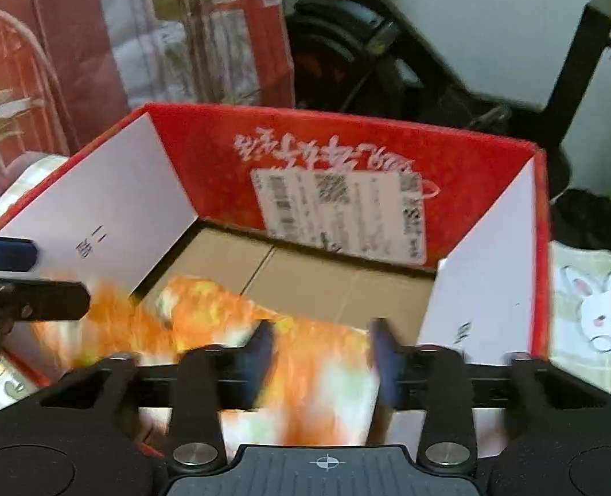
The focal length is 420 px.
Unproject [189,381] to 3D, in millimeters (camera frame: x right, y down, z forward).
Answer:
(-23, 27, 81)

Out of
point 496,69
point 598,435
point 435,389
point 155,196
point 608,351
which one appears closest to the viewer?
point 598,435

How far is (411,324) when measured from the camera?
0.292 metres

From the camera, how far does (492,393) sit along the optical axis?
0.085m

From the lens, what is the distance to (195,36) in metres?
0.708

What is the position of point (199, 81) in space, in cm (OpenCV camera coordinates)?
(-20.7, -31.8, 76.1)

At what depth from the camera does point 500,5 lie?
85.4 centimetres

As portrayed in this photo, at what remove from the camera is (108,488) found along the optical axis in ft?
0.155

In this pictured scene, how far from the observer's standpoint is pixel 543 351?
130 mm

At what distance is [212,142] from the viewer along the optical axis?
0.323 meters

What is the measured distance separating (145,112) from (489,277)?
0.964 feet

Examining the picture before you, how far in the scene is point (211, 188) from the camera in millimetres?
357

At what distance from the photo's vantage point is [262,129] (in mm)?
298

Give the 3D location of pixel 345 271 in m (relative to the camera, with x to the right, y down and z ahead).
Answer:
(0.031, 0.019, 0.335)

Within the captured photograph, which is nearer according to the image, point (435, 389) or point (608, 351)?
point (435, 389)

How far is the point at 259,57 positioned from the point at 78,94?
1.316 ft

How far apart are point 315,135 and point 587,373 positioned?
25.4 centimetres

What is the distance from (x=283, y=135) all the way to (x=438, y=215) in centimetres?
12.1

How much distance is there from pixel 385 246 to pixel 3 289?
252 millimetres

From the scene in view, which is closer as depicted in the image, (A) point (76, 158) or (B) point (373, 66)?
(A) point (76, 158)

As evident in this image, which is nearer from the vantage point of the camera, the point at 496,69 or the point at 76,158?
the point at 76,158

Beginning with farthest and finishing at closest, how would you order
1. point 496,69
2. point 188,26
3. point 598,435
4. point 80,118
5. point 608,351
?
point 496,69, point 188,26, point 80,118, point 608,351, point 598,435

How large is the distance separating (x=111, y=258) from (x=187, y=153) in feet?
0.351
